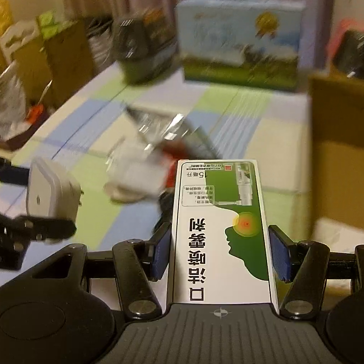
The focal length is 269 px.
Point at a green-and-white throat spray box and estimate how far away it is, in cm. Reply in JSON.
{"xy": [221, 234], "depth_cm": 13.4}
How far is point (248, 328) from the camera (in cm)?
5.0
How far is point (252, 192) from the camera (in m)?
0.154
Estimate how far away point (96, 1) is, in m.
1.469
